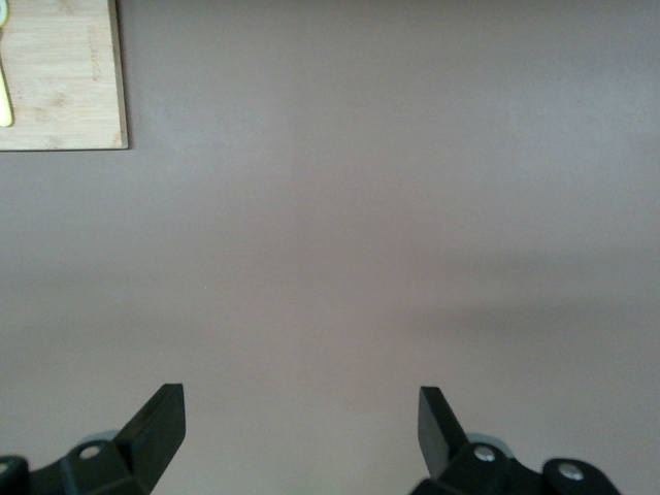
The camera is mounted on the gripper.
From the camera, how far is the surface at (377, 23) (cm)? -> 52.0 centimeters.
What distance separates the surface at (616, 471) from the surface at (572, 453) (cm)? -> 7.5 centimeters.
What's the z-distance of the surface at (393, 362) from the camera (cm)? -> 60.4 centimeters.
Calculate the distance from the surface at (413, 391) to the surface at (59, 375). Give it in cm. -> 56.0 centimeters.
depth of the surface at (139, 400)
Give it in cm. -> 63.2 centimeters.
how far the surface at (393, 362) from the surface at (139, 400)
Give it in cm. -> 40.7 centimeters.
